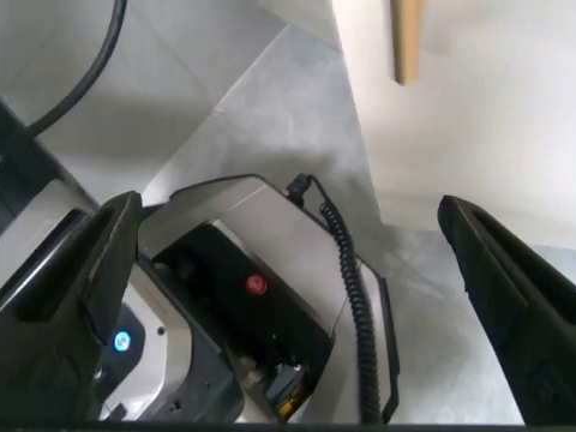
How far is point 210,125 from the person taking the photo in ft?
2.99

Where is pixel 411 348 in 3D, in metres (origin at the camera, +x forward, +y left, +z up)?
(0.675, -0.204, -0.222)

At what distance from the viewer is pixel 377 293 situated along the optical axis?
622 millimetres

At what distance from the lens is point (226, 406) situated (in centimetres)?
38.2

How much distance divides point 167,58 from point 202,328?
0.56 meters

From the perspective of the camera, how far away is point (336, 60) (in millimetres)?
844

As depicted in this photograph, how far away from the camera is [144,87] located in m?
0.76

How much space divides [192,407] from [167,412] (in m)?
0.03

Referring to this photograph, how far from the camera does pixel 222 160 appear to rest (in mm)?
882

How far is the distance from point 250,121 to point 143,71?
9.74 inches

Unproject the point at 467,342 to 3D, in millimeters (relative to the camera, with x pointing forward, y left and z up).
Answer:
(655, -287, -204)

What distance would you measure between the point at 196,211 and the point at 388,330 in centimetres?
35.6

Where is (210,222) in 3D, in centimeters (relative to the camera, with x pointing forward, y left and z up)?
(65.1, 12.9, -1.1)

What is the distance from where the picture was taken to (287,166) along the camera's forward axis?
0.83 meters

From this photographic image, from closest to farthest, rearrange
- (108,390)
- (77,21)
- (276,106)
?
(108,390), (77,21), (276,106)

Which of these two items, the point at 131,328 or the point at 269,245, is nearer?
the point at 131,328

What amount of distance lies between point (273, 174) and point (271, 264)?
0.25 m

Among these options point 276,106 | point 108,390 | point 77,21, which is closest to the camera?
point 108,390

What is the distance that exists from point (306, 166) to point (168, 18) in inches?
14.79

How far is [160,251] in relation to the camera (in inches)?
23.77

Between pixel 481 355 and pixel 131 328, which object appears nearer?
pixel 131 328

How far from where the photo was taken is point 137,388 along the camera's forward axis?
0.39 metres

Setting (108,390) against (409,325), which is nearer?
(108,390)
